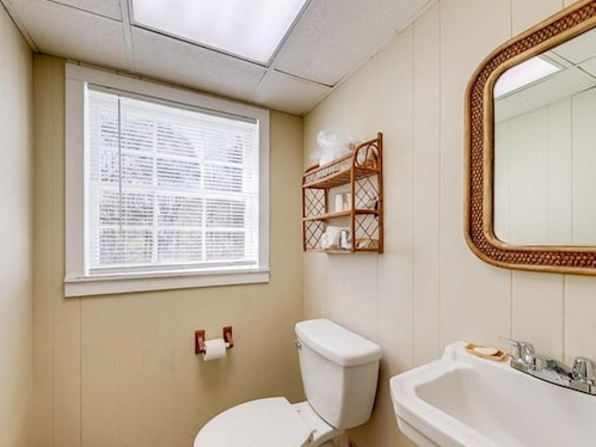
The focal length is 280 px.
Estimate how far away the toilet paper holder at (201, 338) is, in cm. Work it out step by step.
Edges: (194, 342), (233, 337)
Physical span: about 21.7 cm
Span in the image = sqrt((233 - 194)^2 + (342 - 337)^2) = 39 px
Depth = focal length * physical span / span in the image = 280 * 21.7 / 39 = 155.8 cm
